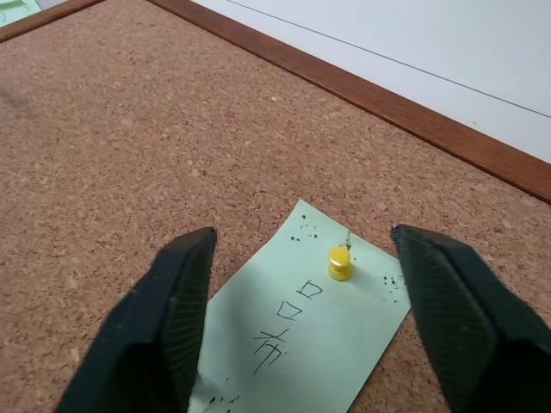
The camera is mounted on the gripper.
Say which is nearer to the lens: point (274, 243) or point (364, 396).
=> Point (364, 396) is in front.
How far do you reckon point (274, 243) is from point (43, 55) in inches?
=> Looks like 8.0 in.
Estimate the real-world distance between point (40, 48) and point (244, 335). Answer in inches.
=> Looks like 9.2 in.
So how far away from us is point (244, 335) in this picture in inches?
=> The depth is 4.0 in.
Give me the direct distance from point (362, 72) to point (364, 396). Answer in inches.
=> Straight line: 6.6 in.
